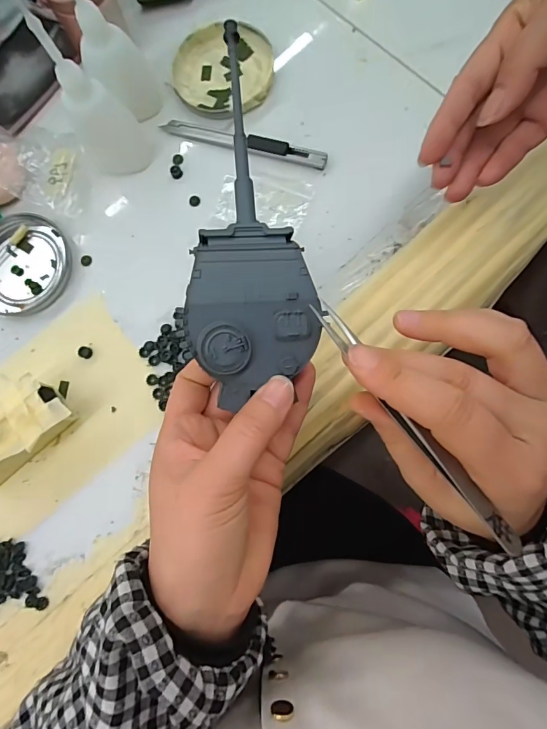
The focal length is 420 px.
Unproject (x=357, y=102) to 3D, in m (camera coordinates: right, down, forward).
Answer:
(0.063, -0.198, 0.316)

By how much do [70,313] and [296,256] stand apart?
0.20 meters

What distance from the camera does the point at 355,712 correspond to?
0.18 meters

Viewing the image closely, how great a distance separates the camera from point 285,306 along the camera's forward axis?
0.20 m

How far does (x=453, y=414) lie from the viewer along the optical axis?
151 mm

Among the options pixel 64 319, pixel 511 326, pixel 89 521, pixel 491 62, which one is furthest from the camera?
pixel 64 319

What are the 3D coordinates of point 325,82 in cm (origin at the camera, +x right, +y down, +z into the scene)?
(4.0, -21.8, 32.4)

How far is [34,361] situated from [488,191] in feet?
1.12

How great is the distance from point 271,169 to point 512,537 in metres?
0.27

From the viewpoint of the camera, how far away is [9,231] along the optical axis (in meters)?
0.33

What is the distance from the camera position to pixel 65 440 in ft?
0.98

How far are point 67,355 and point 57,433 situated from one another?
0.06m

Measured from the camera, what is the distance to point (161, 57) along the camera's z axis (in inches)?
13.49

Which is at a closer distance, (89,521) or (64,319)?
(89,521)

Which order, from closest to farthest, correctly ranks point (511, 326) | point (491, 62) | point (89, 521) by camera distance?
1. point (511, 326)
2. point (491, 62)
3. point (89, 521)

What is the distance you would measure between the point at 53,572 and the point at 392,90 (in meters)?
0.42

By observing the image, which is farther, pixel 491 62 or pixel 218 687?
pixel 491 62

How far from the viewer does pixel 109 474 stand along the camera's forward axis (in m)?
0.29

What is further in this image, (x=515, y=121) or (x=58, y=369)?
(x=58, y=369)

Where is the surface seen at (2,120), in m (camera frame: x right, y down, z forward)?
(-0.220, -0.198, 0.340)

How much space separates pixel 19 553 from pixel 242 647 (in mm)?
177

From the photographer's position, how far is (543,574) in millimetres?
190

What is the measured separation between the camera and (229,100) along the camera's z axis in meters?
0.32
